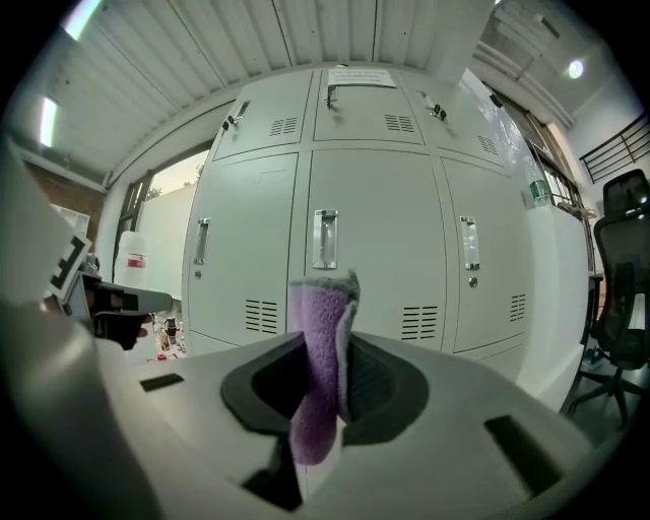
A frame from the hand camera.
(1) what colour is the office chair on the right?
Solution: the office chair is black.
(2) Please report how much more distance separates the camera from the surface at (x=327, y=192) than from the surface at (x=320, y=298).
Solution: approx. 19.1 centimeters
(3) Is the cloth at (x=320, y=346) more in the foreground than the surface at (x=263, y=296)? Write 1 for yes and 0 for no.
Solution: 1
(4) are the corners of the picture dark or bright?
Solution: mostly dark
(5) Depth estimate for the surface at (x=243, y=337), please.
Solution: approx. 26.8 centimeters
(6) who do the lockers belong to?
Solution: i can't tell who owns the lockers from the photo.
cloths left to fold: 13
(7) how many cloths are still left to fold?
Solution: 13 cloths
